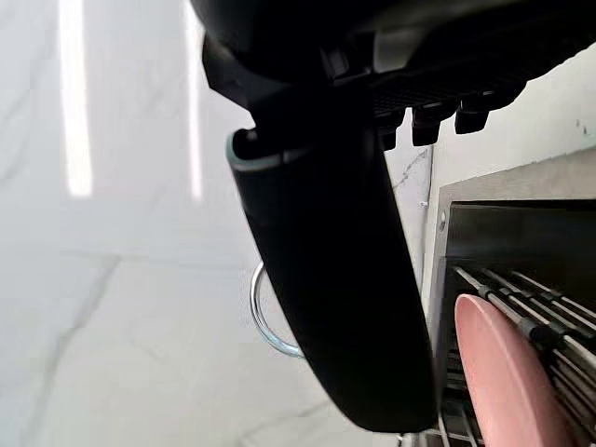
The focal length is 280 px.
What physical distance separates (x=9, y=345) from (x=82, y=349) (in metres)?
0.15

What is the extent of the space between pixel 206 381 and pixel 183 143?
0.48m

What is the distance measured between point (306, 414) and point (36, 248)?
62.4cm

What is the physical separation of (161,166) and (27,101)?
280 millimetres

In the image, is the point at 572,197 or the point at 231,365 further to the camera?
the point at 231,365

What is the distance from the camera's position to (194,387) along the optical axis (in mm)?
569

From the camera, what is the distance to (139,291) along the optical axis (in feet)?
1.82

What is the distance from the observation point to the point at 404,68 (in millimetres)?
49

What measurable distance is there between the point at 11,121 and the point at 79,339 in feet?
1.45

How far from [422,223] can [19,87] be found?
0.79m

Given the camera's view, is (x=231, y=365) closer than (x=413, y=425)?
No

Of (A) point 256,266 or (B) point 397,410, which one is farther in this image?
(A) point 256,266

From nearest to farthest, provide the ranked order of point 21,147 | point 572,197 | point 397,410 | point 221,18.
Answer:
1. point 221,18
2. point 397,410
3. point 572,197
4. point 21,147

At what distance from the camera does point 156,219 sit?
1.804ft

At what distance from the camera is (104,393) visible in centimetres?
56.0

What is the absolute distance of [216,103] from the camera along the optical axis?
0.55 metres

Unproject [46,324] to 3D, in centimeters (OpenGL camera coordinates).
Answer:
(-51.0, -19.3, -54.7)

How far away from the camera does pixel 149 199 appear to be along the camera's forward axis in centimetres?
54.6

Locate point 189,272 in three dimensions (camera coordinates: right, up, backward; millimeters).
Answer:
(-227, -90, -556)

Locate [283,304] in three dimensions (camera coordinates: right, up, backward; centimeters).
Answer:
(-0.5, -1.7, -6.3)

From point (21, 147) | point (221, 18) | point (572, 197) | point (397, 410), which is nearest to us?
point (221, 18)

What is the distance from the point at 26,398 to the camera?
0.55 meters

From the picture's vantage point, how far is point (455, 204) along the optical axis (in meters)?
0.22
